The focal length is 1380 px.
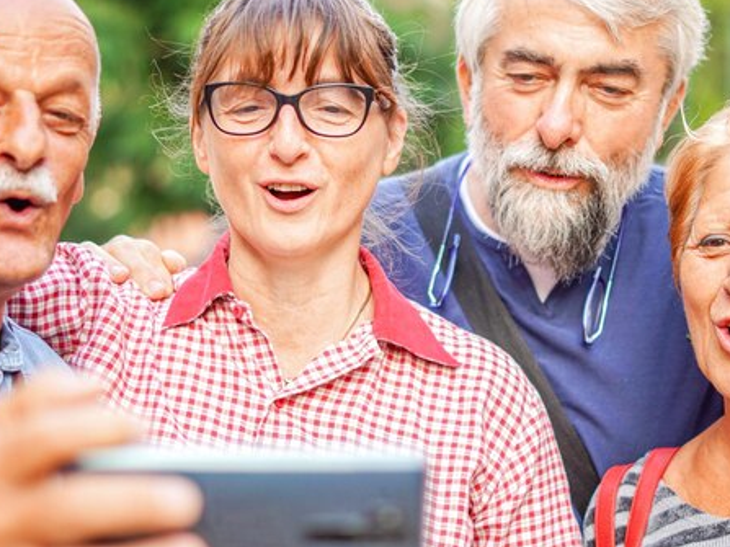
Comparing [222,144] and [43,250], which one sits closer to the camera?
[43,250]

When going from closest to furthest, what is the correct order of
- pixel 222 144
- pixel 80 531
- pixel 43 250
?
pixel 80 531, pixel 43 250, pixel 222 144

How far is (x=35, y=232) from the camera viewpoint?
246 centimetres

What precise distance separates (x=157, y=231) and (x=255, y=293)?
42.6 ft

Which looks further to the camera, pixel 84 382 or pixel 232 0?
pixel 232 0

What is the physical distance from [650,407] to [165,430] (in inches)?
54.8

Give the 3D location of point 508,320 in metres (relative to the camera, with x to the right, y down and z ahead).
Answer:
(0.38, 0.12, 3.62)

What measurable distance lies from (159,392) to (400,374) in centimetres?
50

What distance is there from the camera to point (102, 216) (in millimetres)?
15857

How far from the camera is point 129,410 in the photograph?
9.13 ft

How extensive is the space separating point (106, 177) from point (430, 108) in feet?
41.3

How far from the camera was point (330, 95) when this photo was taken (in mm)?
2871

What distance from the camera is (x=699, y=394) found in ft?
11.8

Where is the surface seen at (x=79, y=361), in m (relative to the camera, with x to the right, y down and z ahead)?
(-0.59, 0.18, 2.89)

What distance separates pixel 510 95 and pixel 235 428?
1.38 m

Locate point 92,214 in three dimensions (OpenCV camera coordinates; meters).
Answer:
(-3.13, -0.68, 15.95)

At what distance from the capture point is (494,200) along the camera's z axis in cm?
376

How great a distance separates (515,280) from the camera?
3.76 meters

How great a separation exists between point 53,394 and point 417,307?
1.77m

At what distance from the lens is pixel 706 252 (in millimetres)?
3124

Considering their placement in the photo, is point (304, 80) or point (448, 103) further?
point (448, 103)

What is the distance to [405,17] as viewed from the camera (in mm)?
14550

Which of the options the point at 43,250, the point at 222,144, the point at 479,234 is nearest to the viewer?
the point at 43,250
